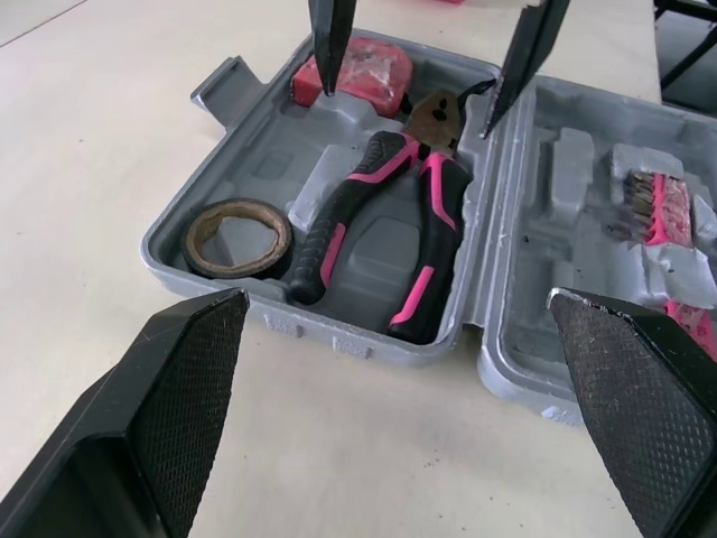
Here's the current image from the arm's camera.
**Question:** Let me know whether the tape roll at pixel (203, 229) exceeds 0.08 m in width.
a: No
b: Yes
**Answer:** a

**Question:** What's the camera depth reading for the grey plastic tool case at pixel (549, 170)?
a: 0.22 m
b: 0.43 m
**Answer:** a

